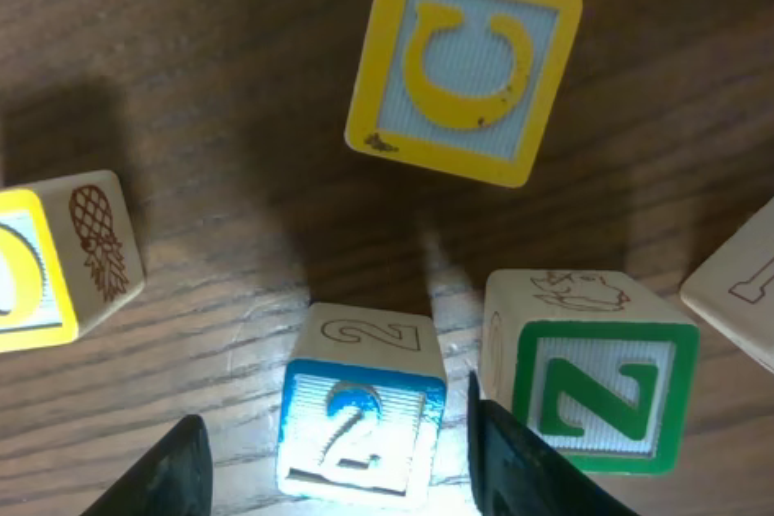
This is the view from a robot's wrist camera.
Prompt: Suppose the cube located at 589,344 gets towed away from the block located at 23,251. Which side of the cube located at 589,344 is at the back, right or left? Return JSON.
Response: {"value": "left"}

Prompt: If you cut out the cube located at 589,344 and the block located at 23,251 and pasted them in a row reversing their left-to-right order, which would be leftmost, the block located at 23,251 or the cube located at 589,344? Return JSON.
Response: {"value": "the cube"}

